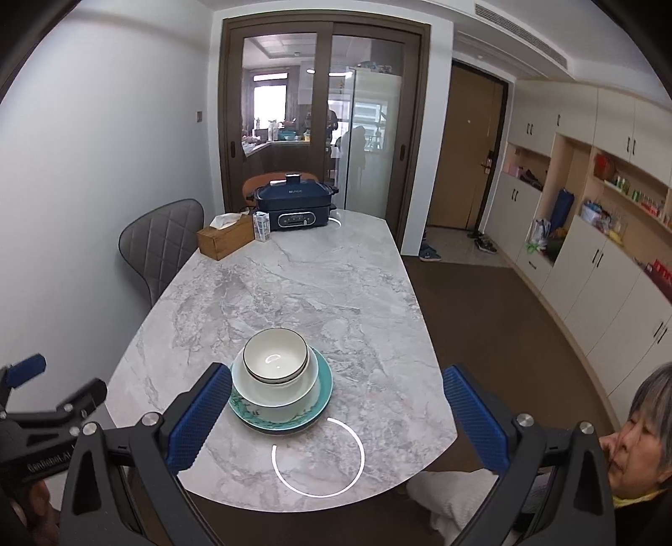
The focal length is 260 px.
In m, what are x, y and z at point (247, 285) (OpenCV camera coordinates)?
(-0.271, -0.019, 0.753)

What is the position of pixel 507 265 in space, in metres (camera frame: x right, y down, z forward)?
(2.027, -0.309, 2.563)

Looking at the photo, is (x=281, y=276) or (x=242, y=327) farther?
(x=281, y=276)

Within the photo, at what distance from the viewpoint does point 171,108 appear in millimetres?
1023

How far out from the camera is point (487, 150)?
254.0 centimetres

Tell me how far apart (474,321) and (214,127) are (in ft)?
8.409

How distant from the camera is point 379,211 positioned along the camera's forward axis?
232.0 cm

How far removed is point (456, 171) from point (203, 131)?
9.328ft

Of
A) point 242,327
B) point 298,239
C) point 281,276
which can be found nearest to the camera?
point 242,327

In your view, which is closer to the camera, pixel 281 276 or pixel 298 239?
pixel 281 276

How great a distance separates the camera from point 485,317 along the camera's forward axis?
1810 millimetres

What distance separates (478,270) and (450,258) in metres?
0.328

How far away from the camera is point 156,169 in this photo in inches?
41.77

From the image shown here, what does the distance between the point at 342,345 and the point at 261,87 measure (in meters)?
2.097

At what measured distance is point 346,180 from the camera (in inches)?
84.61

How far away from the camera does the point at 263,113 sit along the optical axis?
1.677 meters

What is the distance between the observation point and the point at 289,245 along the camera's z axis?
958mm
